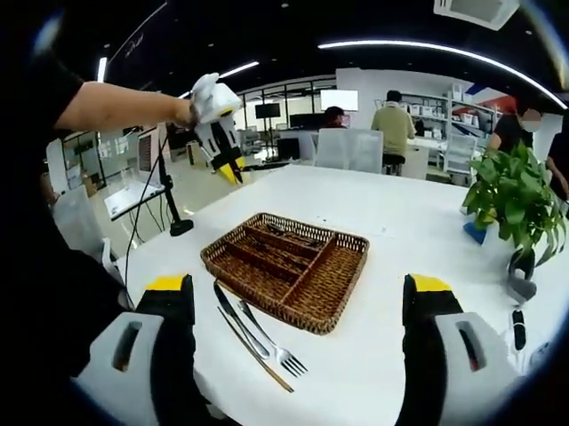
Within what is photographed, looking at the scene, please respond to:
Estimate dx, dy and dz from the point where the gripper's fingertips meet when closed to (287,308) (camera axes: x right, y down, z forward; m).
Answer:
(-0.023, 0.131, 0.149)

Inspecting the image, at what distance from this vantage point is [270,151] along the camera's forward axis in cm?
536.6

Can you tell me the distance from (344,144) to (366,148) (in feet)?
0.494

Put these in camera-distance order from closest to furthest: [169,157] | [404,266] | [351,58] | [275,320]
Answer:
1. [275,320]
2. [404,266]
3. [351,58]
4. [169,157]

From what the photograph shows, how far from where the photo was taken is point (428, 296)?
2.68 inches

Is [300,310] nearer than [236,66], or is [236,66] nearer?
[300,310]

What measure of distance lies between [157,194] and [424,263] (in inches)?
35.59

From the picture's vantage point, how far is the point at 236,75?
4.873m

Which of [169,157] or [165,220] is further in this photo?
[169,157]

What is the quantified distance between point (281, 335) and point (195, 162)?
602.9cm

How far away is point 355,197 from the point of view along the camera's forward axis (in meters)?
0.773

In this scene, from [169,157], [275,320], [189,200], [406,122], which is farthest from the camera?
[169,157]

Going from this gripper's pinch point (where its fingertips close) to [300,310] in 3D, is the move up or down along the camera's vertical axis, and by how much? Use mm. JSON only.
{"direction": "down", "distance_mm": 162}

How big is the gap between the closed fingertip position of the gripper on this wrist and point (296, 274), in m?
0.257

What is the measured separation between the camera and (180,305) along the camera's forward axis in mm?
65

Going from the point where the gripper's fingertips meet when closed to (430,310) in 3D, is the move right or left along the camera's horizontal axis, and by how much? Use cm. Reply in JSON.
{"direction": "right", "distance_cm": 5.2}

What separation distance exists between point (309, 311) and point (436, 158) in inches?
110.70

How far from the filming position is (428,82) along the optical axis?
3171 millimetres

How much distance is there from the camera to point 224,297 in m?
0.350

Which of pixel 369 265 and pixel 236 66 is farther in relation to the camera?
pixel 236 66

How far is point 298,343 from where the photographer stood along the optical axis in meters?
0.255

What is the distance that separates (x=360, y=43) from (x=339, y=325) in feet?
13.791

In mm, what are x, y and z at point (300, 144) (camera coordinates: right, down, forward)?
(144, -1348, 4609)

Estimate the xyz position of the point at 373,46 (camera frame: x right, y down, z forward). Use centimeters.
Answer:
(177.7, -338.7, 290.1)

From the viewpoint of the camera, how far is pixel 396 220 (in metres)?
0.576

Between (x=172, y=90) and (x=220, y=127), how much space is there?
640.8 cm

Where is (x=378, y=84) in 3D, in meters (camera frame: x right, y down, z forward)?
(2.256, -3.044, 4.034)
